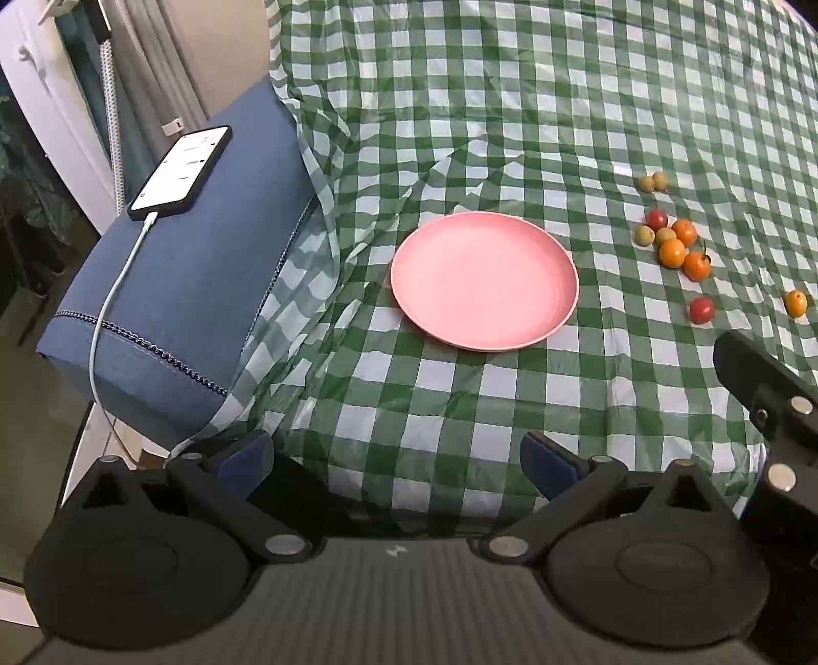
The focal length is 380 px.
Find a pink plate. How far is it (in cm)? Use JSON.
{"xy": [484, 280], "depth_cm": 39.8}
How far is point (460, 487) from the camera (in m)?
0.29
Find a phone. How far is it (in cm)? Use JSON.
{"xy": [180, 172], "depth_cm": 31.5}
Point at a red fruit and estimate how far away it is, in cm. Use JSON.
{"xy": [702, 310], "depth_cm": 32.2}
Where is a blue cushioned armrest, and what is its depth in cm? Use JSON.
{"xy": [205, 287], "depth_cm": 29.1}
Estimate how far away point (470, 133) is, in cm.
55.3
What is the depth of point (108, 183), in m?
0.75
